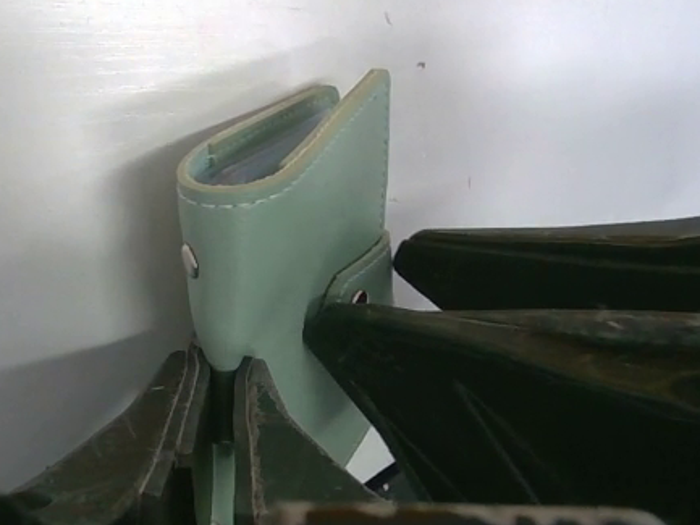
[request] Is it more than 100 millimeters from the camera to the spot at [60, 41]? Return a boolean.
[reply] True
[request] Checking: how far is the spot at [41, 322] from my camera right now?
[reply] 130 millimeters
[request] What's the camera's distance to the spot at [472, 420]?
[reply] 139 millimeters
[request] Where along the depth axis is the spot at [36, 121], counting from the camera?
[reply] 120 millimeters
